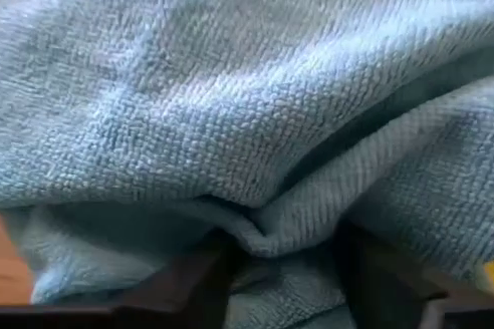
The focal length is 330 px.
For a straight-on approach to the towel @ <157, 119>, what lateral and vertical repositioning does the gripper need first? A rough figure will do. In the wrist camera view, aligning the jaws with the towel @ <157, 119> takes a move of 4 centimeters left and 4 centimeters up.
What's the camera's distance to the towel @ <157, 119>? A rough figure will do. From the lens, the towel @ <157, 119> is about 8 centimeters away.
